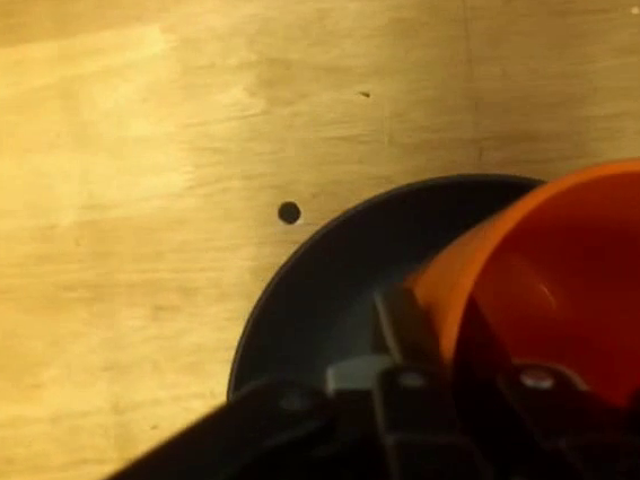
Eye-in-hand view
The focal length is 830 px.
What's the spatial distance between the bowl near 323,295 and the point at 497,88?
A string stretched from the bowl near 323,295 to the point at 497,88 would measure 0.114m.
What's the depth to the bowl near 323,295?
The bowl near 323,295 is at a depth of 0.309m.
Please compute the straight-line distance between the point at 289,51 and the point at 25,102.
distance from the point at 289,51 to the point at 25,102 is roughly 0.118m
